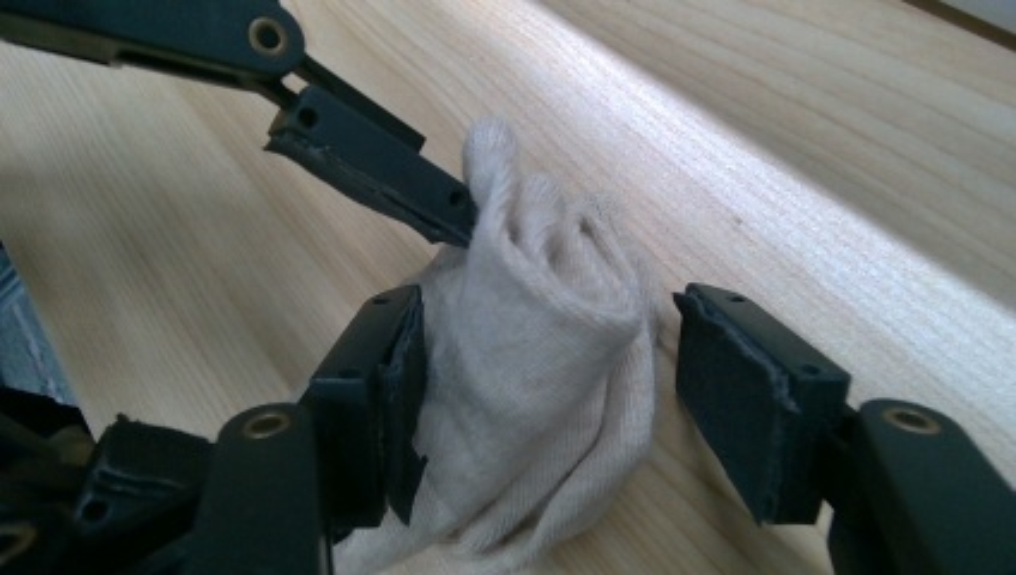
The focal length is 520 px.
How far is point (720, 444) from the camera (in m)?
0.077
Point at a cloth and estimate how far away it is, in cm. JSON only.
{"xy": [535, 430], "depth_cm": 7.6}
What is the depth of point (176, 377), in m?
0.145
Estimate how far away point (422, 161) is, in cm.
8.9
